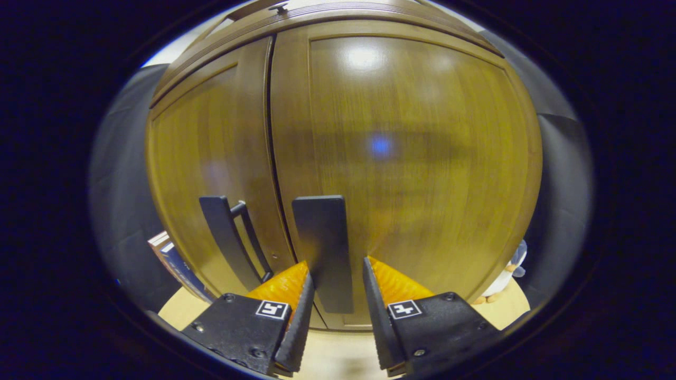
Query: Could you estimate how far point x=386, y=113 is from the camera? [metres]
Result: From the viewpoint of this photo, point x=386, y=113 is 0.097 m away.
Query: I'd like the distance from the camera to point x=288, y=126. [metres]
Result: In camera coordinates, point x=288, y=126 has a depth of 0.107 m.
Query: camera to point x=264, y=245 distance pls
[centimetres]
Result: In camera coordinates, point x=264, y=245 has a depth of 15.4 cm.
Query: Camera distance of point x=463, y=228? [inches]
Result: From where the picture was taken, point x=463, y=228 is about 4.9 in away.
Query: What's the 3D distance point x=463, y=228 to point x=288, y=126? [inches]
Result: Measured point to point, point x=463, y=228 and point x=288, y=126 are 7.0 in apart.
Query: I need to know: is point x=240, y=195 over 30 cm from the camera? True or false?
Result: False.
